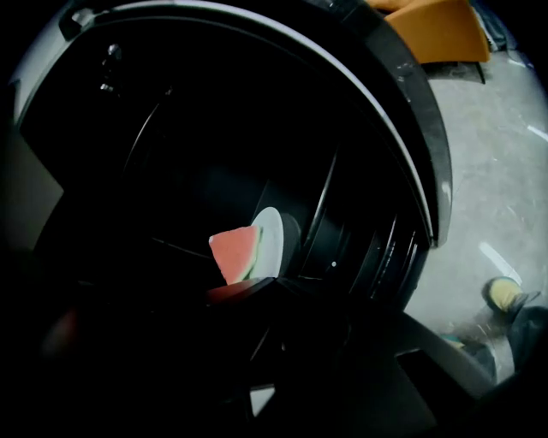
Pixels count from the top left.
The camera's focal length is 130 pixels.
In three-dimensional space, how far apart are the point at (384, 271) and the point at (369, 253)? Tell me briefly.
Measured in 3D, the distance from the point at (384, 271) to the point at (369, 253) is 16.4 centimetres.
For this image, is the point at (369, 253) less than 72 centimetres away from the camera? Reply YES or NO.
YES.
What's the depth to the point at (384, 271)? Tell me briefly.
The camera is separated from the point at (384, 271) by 44.6 centimetres.
